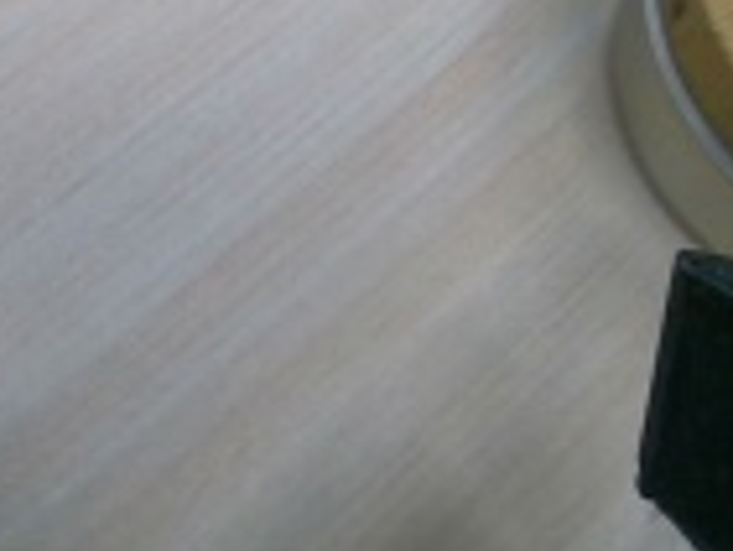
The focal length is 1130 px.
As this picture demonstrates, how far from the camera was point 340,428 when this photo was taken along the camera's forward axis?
0.127 m

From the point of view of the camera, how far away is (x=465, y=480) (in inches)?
5.04

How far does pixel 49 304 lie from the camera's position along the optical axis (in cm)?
12.5

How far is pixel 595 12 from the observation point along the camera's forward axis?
0.513 feet

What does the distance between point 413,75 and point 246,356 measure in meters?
0.044

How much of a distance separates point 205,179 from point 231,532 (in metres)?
0.042

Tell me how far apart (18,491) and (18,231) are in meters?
0.031

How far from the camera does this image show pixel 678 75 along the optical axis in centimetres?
13.3

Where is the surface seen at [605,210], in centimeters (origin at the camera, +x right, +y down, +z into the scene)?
(2.7, -0.8, 14.5)

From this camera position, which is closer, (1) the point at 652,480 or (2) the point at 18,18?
(1) the point at 652,480

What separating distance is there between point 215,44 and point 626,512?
0.073m

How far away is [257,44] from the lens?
0.474 feet

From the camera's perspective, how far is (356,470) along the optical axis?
0.412ft

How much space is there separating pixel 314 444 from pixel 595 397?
3.2cm

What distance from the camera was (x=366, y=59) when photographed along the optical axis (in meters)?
0.147

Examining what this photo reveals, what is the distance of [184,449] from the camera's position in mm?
122

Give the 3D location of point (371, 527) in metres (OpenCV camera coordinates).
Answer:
(0.000, 0.027, 0.124)

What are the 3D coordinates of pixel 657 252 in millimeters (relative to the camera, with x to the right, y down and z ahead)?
(33, -3, 144)

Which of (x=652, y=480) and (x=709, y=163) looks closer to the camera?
(x=652, y=480)
